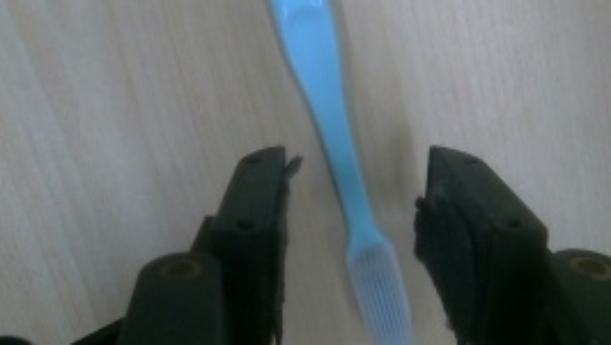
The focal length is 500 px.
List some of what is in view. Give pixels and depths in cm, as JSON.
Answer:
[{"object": "toothbrush", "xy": [331, 95], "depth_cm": 12.1}]

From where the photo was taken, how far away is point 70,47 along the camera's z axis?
0.395ft

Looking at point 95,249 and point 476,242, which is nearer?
point 476,242

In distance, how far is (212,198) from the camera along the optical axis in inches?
5.14

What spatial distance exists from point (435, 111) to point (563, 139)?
0.033 m

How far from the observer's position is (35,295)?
0.140m

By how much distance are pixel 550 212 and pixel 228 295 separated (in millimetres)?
93

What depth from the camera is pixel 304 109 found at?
0.404 feet

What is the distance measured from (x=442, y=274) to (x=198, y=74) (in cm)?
7.3

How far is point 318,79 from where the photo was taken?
0.120 metres

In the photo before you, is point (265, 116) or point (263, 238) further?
point (265, 116)

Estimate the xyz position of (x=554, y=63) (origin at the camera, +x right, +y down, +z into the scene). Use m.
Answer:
(0.060, -0.026, 0.118)

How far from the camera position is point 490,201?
0.076m

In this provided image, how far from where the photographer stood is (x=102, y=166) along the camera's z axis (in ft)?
0.423

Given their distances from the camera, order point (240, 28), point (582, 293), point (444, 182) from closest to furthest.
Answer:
point (582, 293) → point (444, 182) → point (240, 28)

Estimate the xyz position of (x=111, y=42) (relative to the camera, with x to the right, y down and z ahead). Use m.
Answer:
(-0.047, -0.031, 0.120)

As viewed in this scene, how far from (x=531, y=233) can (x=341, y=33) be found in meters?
0.069

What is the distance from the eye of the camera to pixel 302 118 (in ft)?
0.406
